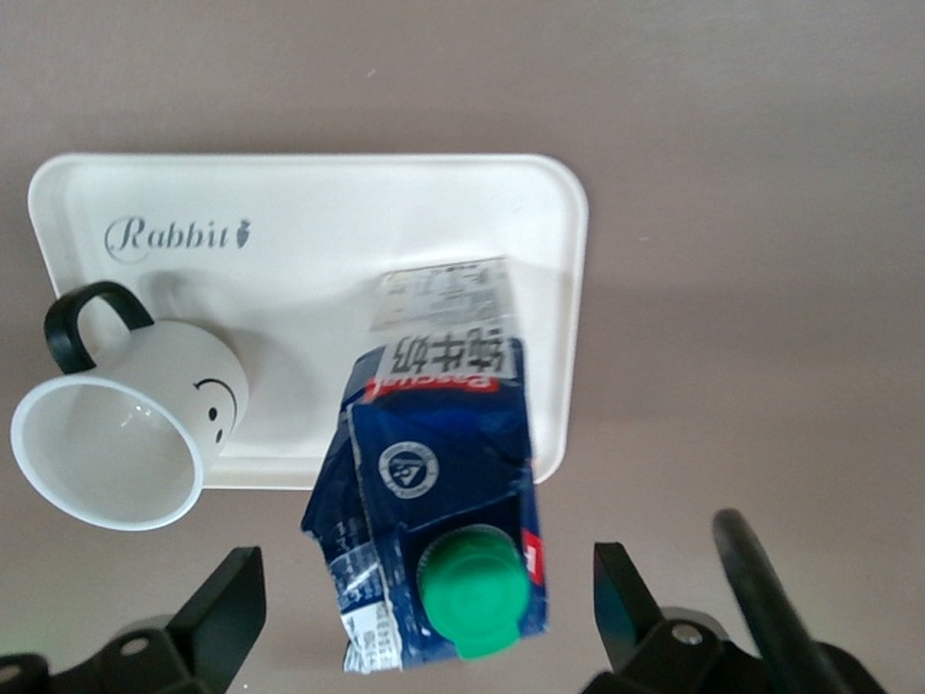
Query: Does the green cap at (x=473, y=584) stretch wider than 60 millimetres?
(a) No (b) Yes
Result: a
